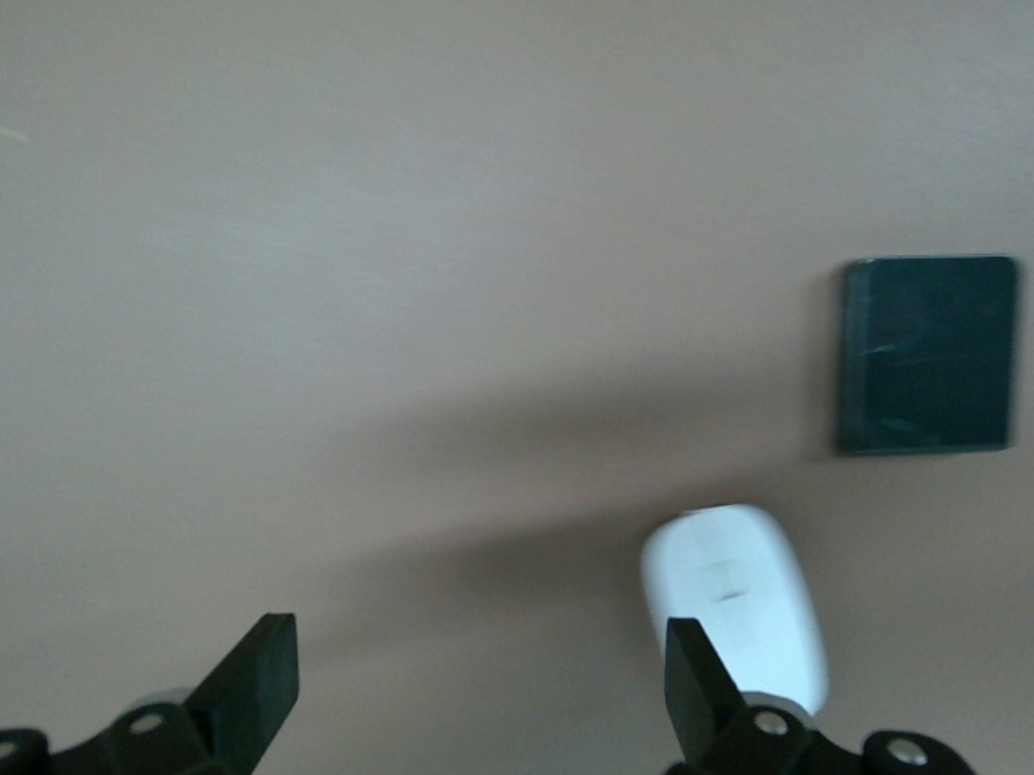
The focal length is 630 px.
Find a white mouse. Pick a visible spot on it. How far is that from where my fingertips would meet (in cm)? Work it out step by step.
Where the fingertips would meet: at (482, 631), depth ≈ 16.4 cm
White mouse: at (719, 565), depth ≈ 26.4 cm
Ahead = object depth - fingertip depth = 26.4 - 16.4 = 10.0 cm
Right of the fingertips ≈ 9.4 cm
Down from the fingertips ≈ 1.0 cm
Total distance = √(ahead² + right² + down²) = √(10.0² + 9.4² + 1.0²) = 13.8 cm
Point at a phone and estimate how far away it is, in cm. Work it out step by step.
Location: (928, 338)
Edges: (925, 453), (932, 256)
Apparent span = √((932 - 925)² + (453 - 256)²) = 197 px
Actual span ≈ 8.3 cm
Distance = focal length × actual span / apparent span = 630 × 8.3 / 197 = 26.5 cm
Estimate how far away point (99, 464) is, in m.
0.259
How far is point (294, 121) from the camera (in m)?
0.248
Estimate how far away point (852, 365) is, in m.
0.264
